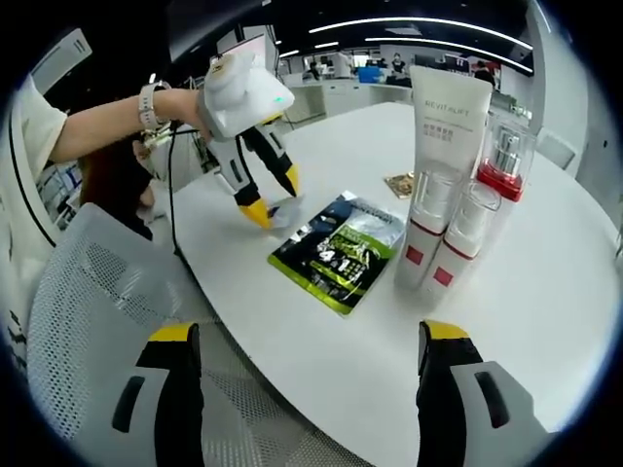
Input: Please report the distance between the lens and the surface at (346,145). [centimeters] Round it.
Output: 46 centimeters
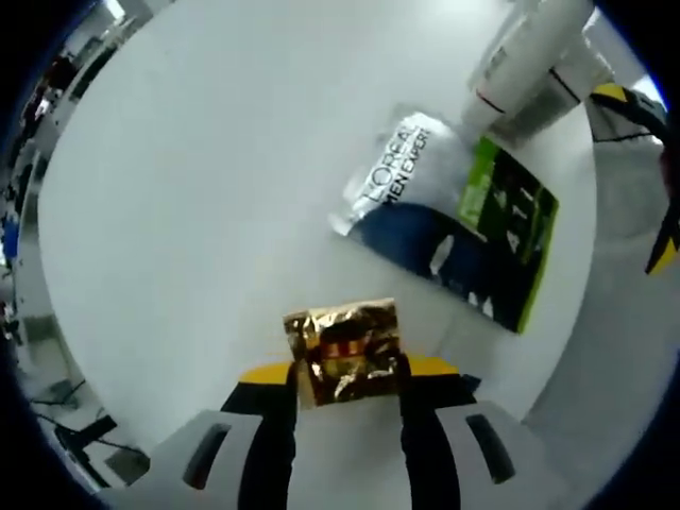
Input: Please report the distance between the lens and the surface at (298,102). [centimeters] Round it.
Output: 13 centimeters
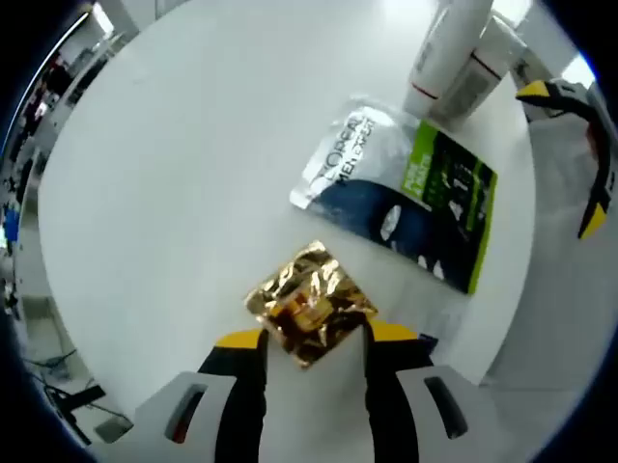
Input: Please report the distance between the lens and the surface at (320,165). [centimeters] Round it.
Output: 14 centimeters
